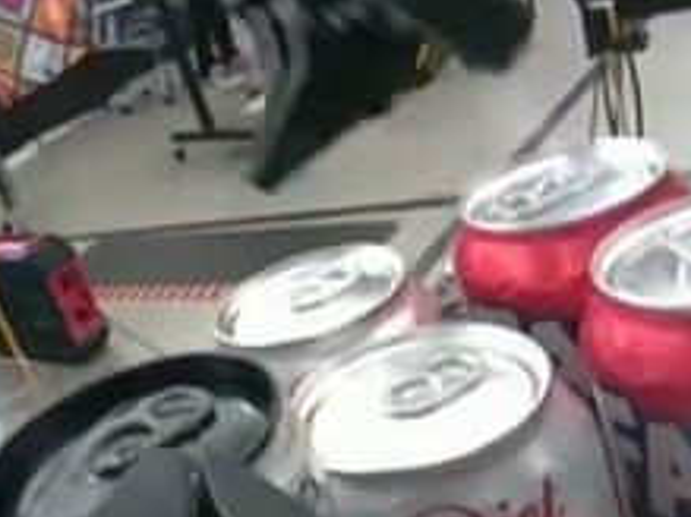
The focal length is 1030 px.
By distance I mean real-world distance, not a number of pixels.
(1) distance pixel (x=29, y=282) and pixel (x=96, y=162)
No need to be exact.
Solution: about 205 centimetres
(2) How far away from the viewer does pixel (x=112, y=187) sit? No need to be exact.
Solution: about 450 centimetres
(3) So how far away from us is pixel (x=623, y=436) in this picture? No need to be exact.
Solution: about 24 centimetres
